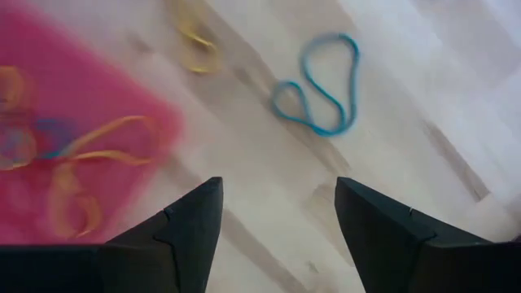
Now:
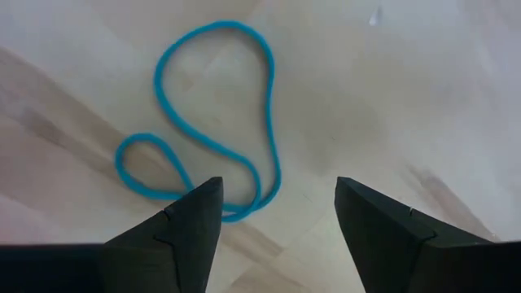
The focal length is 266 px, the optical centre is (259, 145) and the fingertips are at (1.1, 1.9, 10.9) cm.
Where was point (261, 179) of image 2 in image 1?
[345, 114]
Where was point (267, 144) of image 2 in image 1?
[350, 95]
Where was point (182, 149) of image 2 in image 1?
[307, 93]
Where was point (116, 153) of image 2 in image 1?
[272, 92]
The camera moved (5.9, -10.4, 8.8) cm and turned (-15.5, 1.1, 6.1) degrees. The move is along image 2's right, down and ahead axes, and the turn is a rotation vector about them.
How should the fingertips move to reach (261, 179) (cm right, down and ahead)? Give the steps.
Same point in image 1: (345, 114)
Lens distortion: small
Corrected for the turn = (345, 114) rotated by (15.5, -1.1, -6.1) degrees = (338, 28)
Parallax in y = 28 - 179 = -151 px
Pixels from centre = 28 - 145 = -117 px
Depth = (focal length · move down - pixels from centre · move ahead) / parallax = (266 · (-10.4) - (-117) · 8.8) / (-151) = (-2766.4 - (-1029.6)) / (-151) = -1736.8 / (-151) = 11.5 cm
Right of the camera = (x - centre x) · depth / focal length = (261 - 259) · 11.5 / 266 = 0.1 cm
Down from the camera = (y - centre y) · depth / focal length = (179 - 145) · 11.5 / 266 = 1.5 cm
Offset = (right, down, depth) - fingertips = (0.1, 1.5, 11.5) - (1.1, 1.9, 10.9) = (-1.0, -0.4, 0.6) cm
If I closed now, would that point be between the fingertips? maybe
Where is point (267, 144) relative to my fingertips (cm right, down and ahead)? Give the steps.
Same point in image 1: (350, 95)
Lens distortion: small
Corrected for the turn = (350, 95) rotated by (15.5, -1.1, -6.1) degrees = (343, 5)
Parallax in y = 5 - 144 = -139 px
Pixels from centre = 5 - 145 = -140 px
Depth = (focal length · move down - pixels from centre · move ahead) / parallax = (266 · (-10.4) - (-140) · 8.8) / (-139) = (-2766.4 - (-1232)) / (-139) = -1534.4 / (-139) = 11.0 cm
Right of the camera = (x - centre x) · depth / focal length = (267 - 259) · 11.0 / 266 = 0.3 cm
Down from the camera = (y - centre y) · depth / focal length = (144 - 145) · 11.0 / 266 = 0.0 cm
Offset = (right, down, depth) - fingertips = (0.3, 0.0, 11.0) - (1.1, 1.9, 10.9) = (-0.8, -1.9, 0.1) cm
If I closed now, would that point be between the fingertips? maybe
